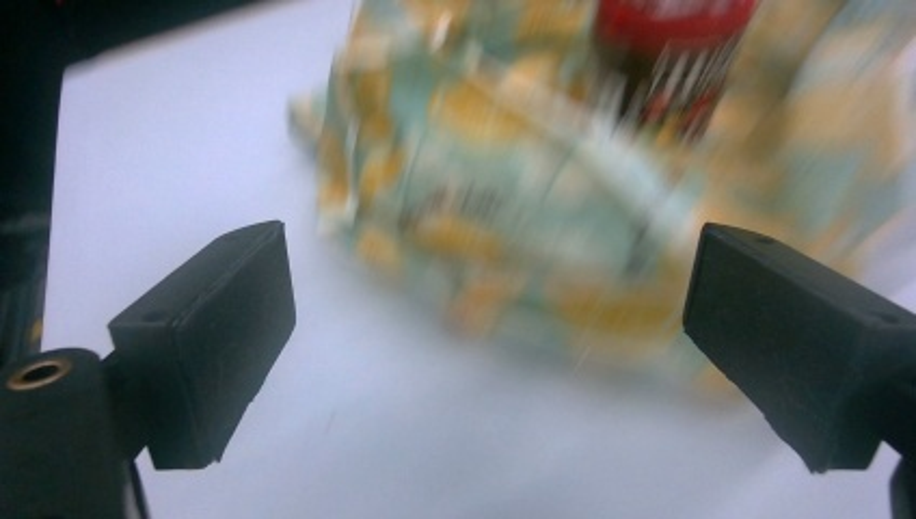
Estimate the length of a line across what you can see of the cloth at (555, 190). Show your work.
Actual size ≈ 23.3 cm
Opposite edges: (320, 190), (893, 190)
Size in pixels = 893 - 320 = 573 px
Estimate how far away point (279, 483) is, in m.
0.165
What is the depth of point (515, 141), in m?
0.169
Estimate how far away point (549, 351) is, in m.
0.184
